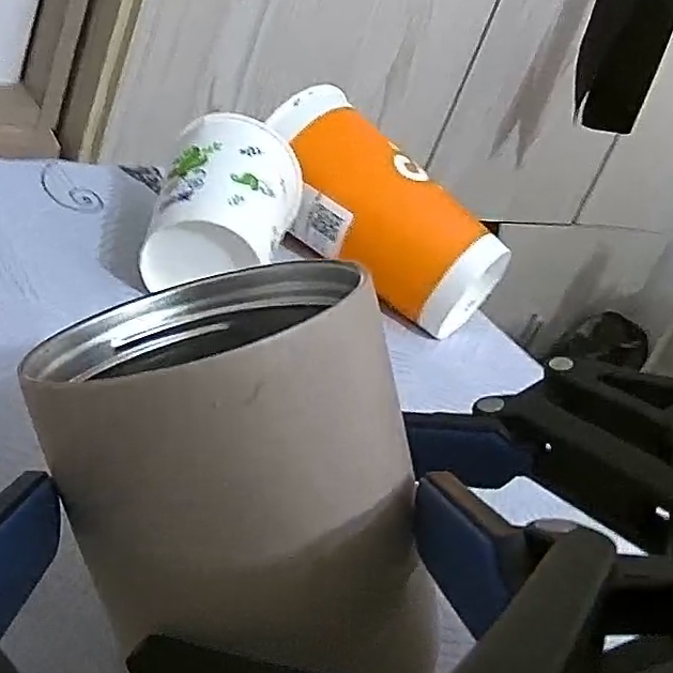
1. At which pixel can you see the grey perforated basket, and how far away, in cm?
Not in frame
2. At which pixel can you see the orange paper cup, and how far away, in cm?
column 382, row 227, 39.8 cm
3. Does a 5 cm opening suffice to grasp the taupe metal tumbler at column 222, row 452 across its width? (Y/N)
N
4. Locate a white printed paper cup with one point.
column 222, row 205
